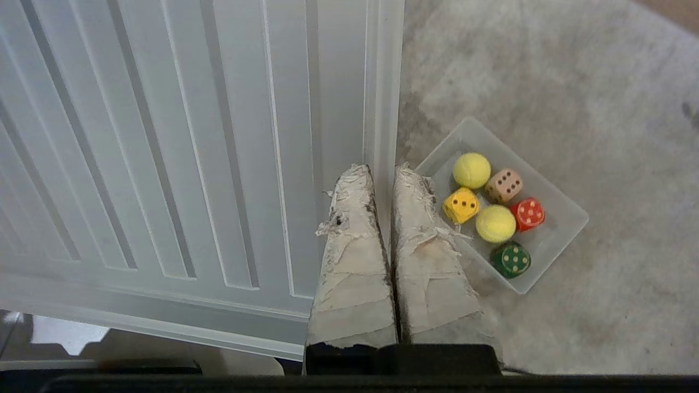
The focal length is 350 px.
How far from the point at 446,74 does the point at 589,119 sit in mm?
282

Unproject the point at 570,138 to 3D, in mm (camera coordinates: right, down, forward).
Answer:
(414, -113, 660)

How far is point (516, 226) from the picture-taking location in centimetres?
59.6

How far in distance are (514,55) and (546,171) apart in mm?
238

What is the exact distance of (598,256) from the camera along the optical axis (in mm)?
623

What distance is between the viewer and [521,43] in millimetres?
696

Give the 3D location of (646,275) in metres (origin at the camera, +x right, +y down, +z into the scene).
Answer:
(0.522, 0.135, 0.616)

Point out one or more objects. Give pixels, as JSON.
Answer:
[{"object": "ribbed translucent lid", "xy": [163, 137]}, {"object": "small clear plastic box", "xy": [566, 221]}]

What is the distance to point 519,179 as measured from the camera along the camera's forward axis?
0.599 meters

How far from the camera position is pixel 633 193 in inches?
25.18

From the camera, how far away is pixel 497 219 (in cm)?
58.0

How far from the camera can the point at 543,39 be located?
69.6 centimetres

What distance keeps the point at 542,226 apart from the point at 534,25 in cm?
40.8

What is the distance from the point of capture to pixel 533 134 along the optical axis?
66.4cm

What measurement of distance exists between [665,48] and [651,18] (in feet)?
0.226
